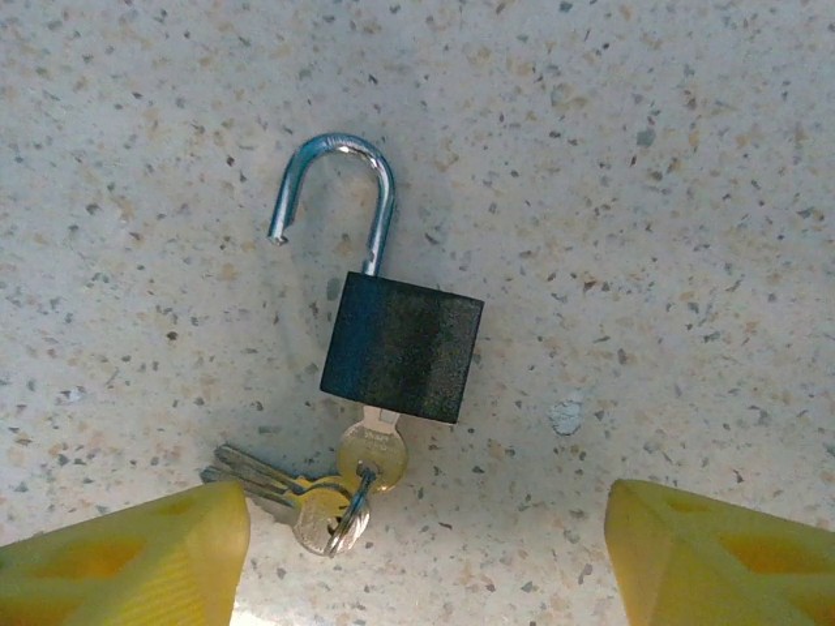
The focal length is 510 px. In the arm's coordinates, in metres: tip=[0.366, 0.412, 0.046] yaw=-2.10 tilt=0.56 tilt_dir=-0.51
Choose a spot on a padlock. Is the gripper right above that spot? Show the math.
Padlock: pixel (405, 338)
Where the gripper would land: (428, 476)
Gap right in the picture ≈ -0.005 m
Gap up in the picture ≈ 0.033 m
Picture right, in the arm's axes = (cos(yaw), sin(yaw)) = (cos(-2.10), sin(-2.10)) = (-0.505, -0.863)
Picture up, in the arm's axes = (-sin(yaw), cos(yaw)) = (0.863, -0.505)
Move = gap right · picture right + gap up · picture up = -0.005 · (-0.505, -0.863) + 0.033 · (0.863, -0.505) = (0.031, -0.012) m
Goal = tip + move = (0.366, 0.412) + (0.031, -0.012) = (0.397, 0.400) m
Length of the move = √(0.031² + (-0.012)²) = 0.033 m
Lined up (within 0.02 m)? 0.033 ≥ 0.02, so no
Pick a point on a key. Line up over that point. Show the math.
Key: pixel (320, 502)
Where the gripper would land: (428, 476)
Gap right in the picture ≈ -0.026 m
Gap up in the picture ≈ -0.006 m
Picture right, in the arm's axes = (cos(yaw), sin(yaw)) = (cos(-2.10), sin(-2.10)) = (-0.505, -0.863)
Picture up, in the arm's axes = (-sin(yaw), cos(yaw)) = (0.863, -0.505)
Move = gap right · picture right + gap up · picture up = -0.026 · (-0.505, -0.863) + (-0.006) · (0.863, -0.505) = (0.008, 0.025) m
Goal = tip + move = (0.366, 0.412) + (0.008, 0.025) = (0.374, 0.437) m
Length of the move = √(0.008² + 0.025²) = 0.026 m
Lined up already (within 0.02 m)? 0.026 ≥ 0.02, so no
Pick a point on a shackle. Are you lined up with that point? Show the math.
Shackle: pixel (334, 142)
Where the gripper would land: (428, 476)
Gap right in the picture ≈ -0.022 m
Gap up in the picture ≈ 0.080 m
Picture right, in the arm's axes = (cos(yaw), sin(yaw)) = (cos(-2.10), sin(-2.10)) = (-0.505, -0.863)
Picture up, in the arm's axes = (-sin(yaw), cos(yaw)) = (0.863, -0.505)
Move = gap right · picture right + gap up · picture up = -0.022 · (-0.505, -0.863) + 0.080 · (0.863, -0.505) = (0.080, -0.021) m
Goal = tip + move = (0.366, 0.412) + (0.080, -0.021) = (0.446, 0.391) m
Length of the move = √(0.080² + (-0.021)²) = 0.083 m
Lined up (within 0.02 m)? 0.083 ≥ 0.02, so no
